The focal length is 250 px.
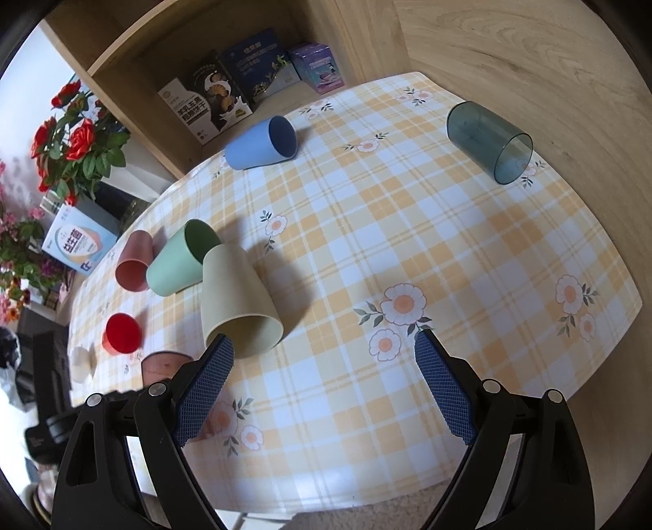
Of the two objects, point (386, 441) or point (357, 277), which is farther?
point (357, 277)

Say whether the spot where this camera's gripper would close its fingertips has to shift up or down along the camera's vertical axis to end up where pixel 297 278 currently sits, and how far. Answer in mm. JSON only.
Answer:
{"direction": "up", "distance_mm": 29}

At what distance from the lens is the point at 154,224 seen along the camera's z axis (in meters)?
0.444

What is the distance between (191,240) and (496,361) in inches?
13.59

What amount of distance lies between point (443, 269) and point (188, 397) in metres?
0.212

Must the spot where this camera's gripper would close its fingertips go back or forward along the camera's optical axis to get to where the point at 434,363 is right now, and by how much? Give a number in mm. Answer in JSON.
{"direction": "back", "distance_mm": 40}

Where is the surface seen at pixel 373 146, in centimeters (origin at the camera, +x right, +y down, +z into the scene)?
(7.0, -16.8, 30.9)

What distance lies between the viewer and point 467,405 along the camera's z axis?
62 mm

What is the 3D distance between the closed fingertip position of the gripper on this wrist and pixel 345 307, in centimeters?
9.8

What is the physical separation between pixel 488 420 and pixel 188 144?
2.286ft

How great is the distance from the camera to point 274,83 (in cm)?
56.9

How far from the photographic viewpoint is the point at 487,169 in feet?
0.712

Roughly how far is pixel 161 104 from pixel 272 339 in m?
0.616

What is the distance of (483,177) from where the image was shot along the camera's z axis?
231 mm

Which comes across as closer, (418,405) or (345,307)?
(418,405)

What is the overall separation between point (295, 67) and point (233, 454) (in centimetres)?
82.2

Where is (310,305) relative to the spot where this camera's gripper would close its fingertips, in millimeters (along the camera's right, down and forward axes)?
(-12, -4, 109)

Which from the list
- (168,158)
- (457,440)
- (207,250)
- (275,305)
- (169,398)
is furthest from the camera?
(168,158)

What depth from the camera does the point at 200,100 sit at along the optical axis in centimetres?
48.3

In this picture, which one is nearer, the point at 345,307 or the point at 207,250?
the point at 345,307

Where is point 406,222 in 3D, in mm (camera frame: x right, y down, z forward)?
(85, -49, 242)

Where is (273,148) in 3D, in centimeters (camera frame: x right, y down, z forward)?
(-6.7, -16.8, 31.4)

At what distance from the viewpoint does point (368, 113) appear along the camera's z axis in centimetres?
35.2

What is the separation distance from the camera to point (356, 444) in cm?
16.8

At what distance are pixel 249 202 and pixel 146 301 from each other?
9.47 inches

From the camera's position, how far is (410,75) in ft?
1.196

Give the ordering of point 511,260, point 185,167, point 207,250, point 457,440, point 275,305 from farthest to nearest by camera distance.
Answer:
point 185,167 > point 207,250 > point 275,305 > point 511,260 > point 457,440
